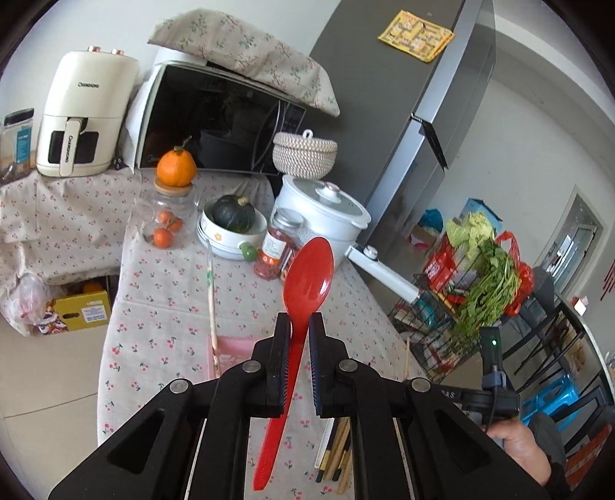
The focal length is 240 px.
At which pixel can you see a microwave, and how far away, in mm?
[215, 119], 477 mm

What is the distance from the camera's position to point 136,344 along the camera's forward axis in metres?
0.26

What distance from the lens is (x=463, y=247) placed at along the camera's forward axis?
0.51 meters

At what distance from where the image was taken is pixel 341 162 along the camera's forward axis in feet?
2.60

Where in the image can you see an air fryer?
[83,119]

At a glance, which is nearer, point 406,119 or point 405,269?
point 406,119

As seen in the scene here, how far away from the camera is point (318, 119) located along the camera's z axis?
2.641ft

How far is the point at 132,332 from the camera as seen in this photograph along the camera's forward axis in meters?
0.27

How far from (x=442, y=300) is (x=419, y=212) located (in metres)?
0.92

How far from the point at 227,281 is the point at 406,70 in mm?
862

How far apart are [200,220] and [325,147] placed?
0.34 meters

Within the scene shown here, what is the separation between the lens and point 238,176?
2.319 ft

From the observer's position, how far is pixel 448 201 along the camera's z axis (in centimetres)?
265.8

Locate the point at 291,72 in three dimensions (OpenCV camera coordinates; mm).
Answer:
(-25, -497, 481)

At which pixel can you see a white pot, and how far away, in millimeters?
[323,215], 482 millimeters

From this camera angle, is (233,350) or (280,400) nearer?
(280,400)

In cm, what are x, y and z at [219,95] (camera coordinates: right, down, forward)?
(-19.0, -38.3, 43.1)

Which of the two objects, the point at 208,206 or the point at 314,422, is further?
the point at 208,206

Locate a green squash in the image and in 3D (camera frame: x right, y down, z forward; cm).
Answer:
[231, 227], at (-14.7, -6.8, 48.3)

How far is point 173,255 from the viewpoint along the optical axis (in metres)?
0.43

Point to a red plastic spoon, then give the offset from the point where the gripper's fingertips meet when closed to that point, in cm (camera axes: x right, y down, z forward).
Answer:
(308, 277), offset (0.4, -2.5, -0.8)

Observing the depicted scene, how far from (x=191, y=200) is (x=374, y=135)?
0.62 m
